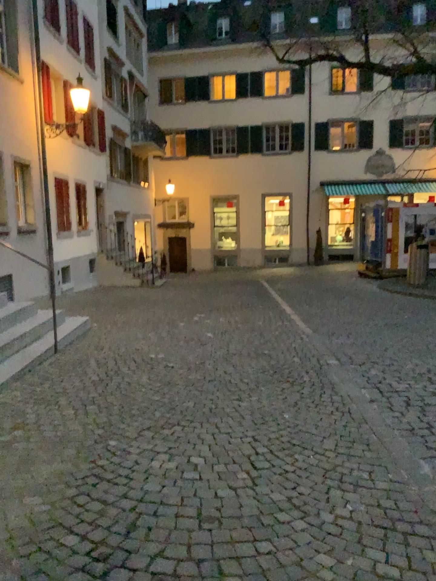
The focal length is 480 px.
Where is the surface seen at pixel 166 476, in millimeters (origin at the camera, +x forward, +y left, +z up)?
(2855, 303, -1137)

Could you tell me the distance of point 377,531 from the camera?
96.2 inches

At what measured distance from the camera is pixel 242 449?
10.8 feet

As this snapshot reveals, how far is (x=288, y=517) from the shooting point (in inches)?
98.7

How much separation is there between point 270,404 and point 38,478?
2074mm

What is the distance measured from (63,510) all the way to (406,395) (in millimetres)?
3190

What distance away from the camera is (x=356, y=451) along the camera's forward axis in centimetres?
334

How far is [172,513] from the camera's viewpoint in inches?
97.5

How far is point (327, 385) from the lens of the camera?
4715 mm

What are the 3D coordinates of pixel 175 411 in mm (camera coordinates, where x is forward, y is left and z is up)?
(3992, 348, -1046)

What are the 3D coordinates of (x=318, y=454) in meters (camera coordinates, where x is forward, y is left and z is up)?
(3.28, -0.68, -1.15)

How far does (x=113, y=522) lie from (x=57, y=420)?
151 centimetres

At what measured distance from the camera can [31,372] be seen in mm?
4844

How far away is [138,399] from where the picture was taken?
4.24 metres

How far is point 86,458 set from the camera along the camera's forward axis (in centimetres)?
306
